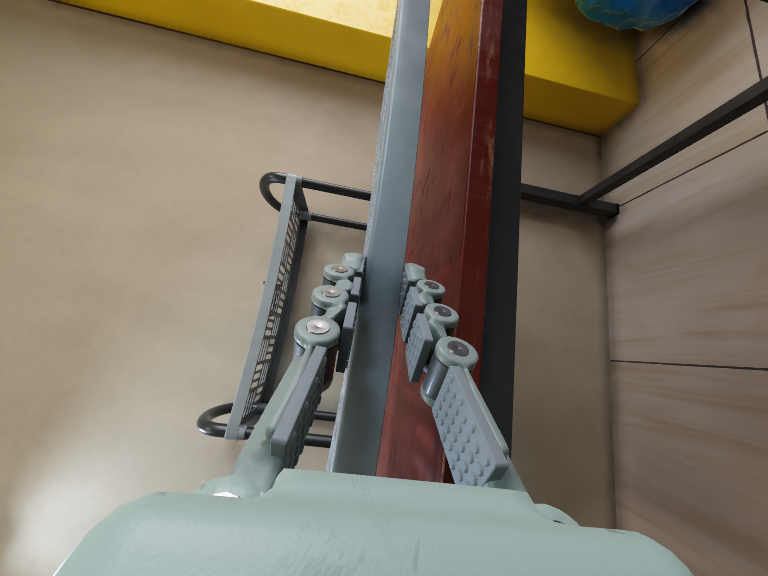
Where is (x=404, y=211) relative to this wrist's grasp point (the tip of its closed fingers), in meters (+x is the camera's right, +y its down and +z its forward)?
(0.013, -0.047, 0.015)

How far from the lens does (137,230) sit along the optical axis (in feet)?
2.45

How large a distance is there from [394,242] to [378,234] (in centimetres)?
1.0

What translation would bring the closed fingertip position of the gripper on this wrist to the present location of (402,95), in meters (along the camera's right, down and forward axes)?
(0.013, -0.127, 0.032)

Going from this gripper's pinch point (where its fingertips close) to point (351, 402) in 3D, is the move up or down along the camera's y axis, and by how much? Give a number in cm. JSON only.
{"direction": "down", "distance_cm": 5.6}

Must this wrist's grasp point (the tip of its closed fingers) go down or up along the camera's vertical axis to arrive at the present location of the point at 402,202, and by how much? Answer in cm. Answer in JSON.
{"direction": "up", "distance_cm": 5.2}

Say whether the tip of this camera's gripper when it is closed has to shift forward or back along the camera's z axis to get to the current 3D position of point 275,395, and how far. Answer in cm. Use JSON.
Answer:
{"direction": "back", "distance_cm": 7.6}

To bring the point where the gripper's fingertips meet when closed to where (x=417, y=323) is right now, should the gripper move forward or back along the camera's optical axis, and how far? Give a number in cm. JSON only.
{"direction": "back", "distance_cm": 4.0}

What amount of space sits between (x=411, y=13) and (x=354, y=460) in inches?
11.32

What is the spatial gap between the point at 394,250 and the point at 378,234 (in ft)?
0.04

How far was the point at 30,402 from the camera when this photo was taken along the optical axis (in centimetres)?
63.8

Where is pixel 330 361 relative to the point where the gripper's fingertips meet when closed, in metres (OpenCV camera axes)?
(-0.017, 0.023, -0.057)

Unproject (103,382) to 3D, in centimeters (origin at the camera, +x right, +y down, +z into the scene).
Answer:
(-67.2, 22.6, 66.6)

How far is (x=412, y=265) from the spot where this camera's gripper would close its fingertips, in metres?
0.02

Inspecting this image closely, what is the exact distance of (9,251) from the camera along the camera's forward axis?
2.276 ft

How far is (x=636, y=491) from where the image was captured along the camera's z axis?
731 mm

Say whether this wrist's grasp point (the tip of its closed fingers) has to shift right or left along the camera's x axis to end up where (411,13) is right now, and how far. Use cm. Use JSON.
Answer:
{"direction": "right", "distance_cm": 2.1}

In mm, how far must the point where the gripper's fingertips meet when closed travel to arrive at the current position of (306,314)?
653

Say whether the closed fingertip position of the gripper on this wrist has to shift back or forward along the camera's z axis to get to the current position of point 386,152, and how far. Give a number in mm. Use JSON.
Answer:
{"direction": "forward", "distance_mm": 22}

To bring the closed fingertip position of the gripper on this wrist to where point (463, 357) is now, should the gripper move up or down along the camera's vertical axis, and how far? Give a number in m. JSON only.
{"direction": "down", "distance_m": 0.022}
